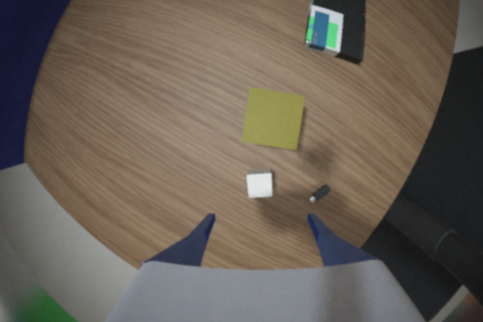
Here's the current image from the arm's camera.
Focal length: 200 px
<question>Measure how far the block near (272, 118) is from the gripper's fingertips.
[A] 6.0 cm
[B] 18.5 cm
[C] 32.6 cm
[D] 10.6 cm</question>
<answer>D</answer>
<question>offset fingertips→the point at (144, 91), gripper frame, all three axes
[A] 17.9 cm right, 13.2 cm up, 13.3 cm forward
[B] 17.9 cm left, 13.2 cm up, 13.3 cm forward
[C] 17.9 cm left, 13.2 cm down, 13.3 cm forward
[D] 17.9 cm right, 13.2 cm down, 13.3 cm forward</question>
<answer>B</answer>
<question>Should you shift left or right to be lined up with the plug?
[A] right
[B] left</question>
<answer>A</answer>
<question>Forward gap along the tool axis between gripper tips and the plug?
[A] 11.6 cm
[B] 5.9 cm</question>
<answer>A</answer>
